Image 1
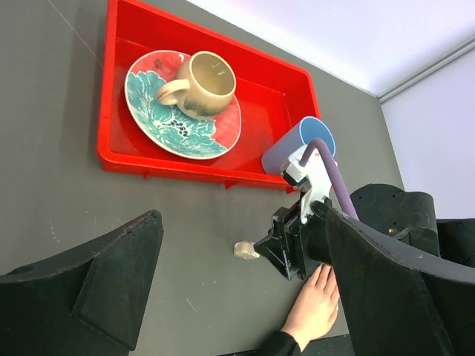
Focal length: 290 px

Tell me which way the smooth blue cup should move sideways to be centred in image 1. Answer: Left
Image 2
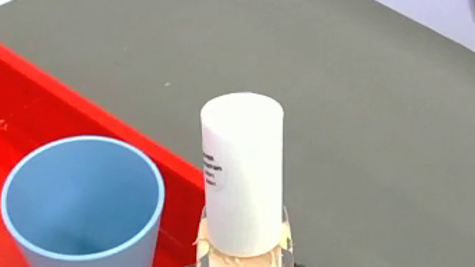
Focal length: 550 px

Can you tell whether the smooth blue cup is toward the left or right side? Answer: Left
